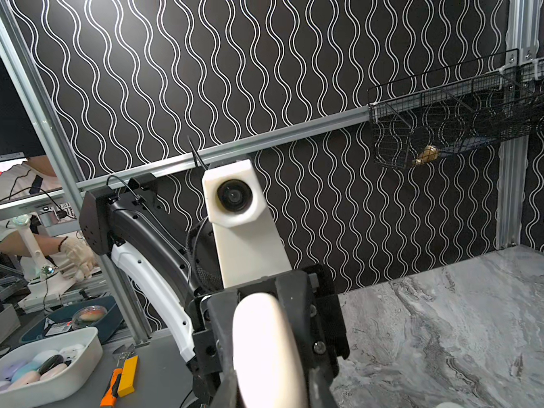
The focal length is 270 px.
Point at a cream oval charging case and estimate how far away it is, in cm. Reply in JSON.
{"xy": [266, 358], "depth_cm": 8.6}
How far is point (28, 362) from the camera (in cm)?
65.3
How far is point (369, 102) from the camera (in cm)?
61.4
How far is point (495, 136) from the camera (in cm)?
59.4
